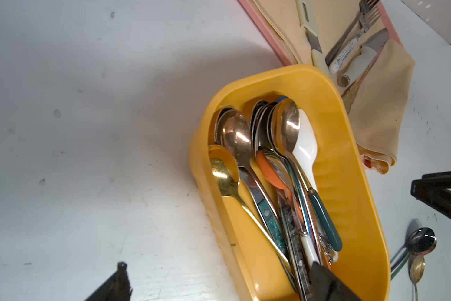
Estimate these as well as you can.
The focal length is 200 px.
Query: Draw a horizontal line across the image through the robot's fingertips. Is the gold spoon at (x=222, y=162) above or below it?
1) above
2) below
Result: 1)
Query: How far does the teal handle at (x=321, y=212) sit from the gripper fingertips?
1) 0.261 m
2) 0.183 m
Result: 2)
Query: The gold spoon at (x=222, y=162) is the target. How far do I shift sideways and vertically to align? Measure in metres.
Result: 0.002 m right, 0.007 m up
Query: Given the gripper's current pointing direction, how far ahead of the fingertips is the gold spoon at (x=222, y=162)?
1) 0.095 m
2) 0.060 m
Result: 1)
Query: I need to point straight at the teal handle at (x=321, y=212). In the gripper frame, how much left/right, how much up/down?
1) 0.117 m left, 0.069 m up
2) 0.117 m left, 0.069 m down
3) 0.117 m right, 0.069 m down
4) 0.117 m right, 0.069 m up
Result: 3)
